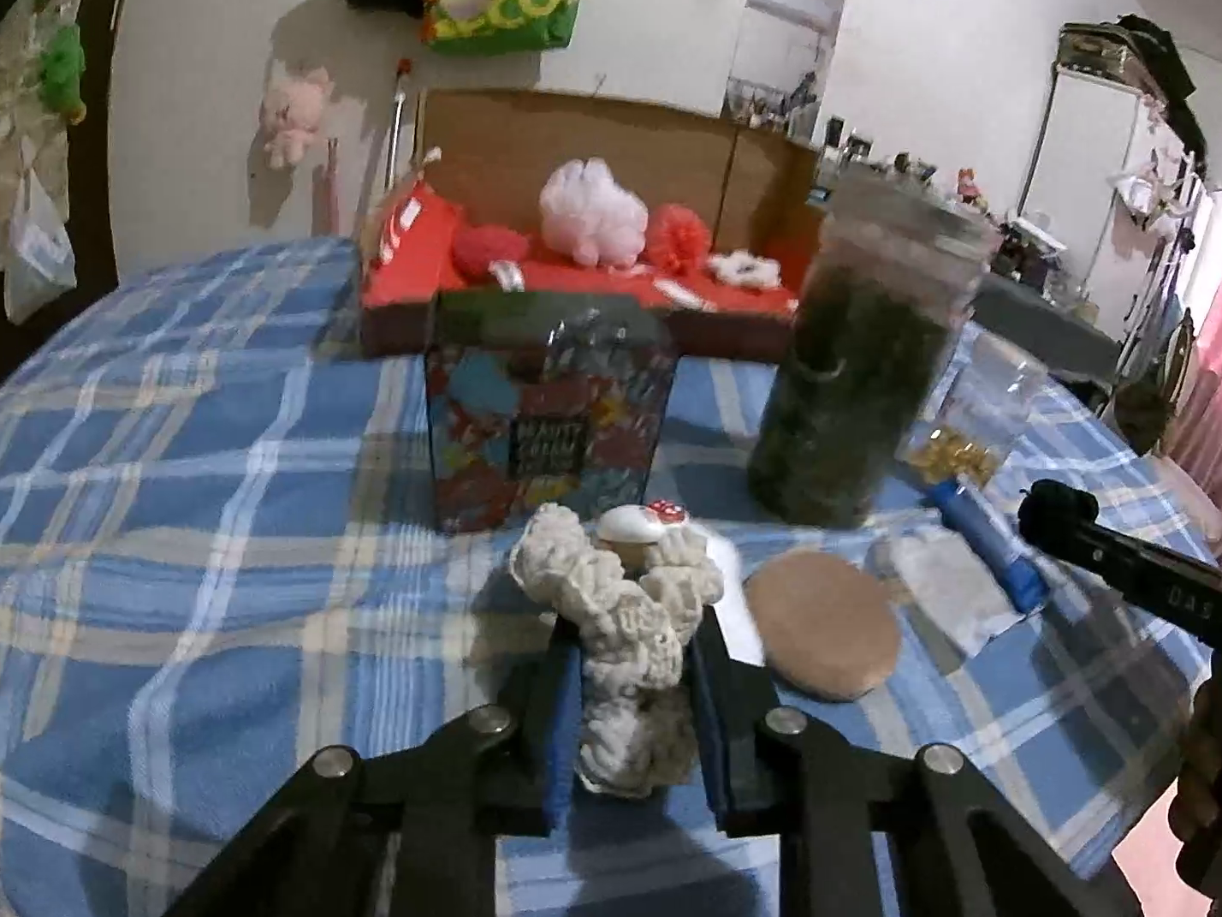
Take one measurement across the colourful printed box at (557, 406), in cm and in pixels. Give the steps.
Actual span: about 6.7 cm
Endpoints: (428, 413), (667, 401)
Apparent span = sqrt((667 - 428)^2 + (413 - 401)^2) = 239 px
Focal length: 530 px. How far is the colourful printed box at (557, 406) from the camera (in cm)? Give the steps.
Distance = focal length * actual span / apparent span = 530 * 6.7 / 239 = 14.9 cm
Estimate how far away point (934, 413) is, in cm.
29.9
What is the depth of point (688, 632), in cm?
10.7
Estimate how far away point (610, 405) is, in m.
0.15
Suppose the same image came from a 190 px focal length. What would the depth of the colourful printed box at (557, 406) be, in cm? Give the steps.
Distance = focal length * actual span / apparent span = 190 * 6.7 / 239 = 5.3 cm
